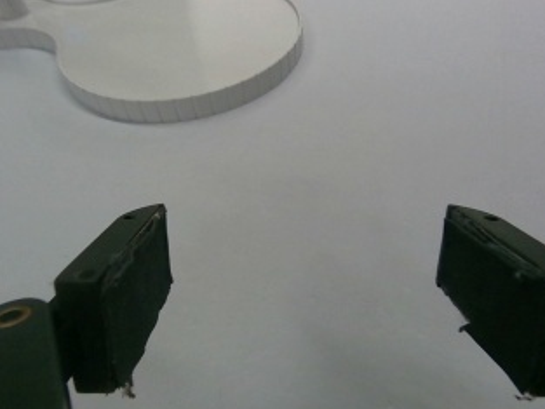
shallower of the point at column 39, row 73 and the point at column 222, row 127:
point at column 222, row 127
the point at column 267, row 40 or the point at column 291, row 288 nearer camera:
point at column 291, row 288
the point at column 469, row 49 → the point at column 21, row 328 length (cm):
28.6
